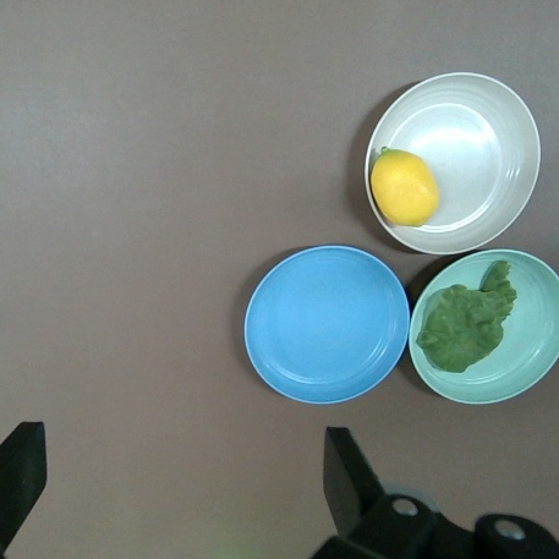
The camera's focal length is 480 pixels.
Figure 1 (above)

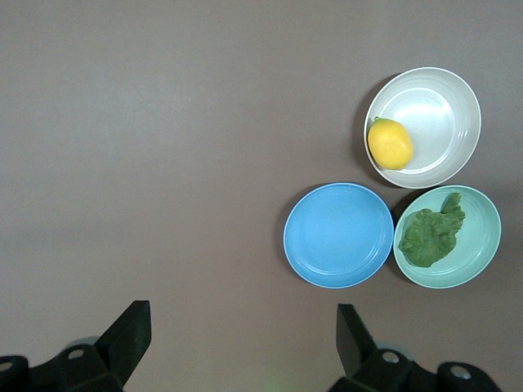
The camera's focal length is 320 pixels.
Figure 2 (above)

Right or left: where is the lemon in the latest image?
right
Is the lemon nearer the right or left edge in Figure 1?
right
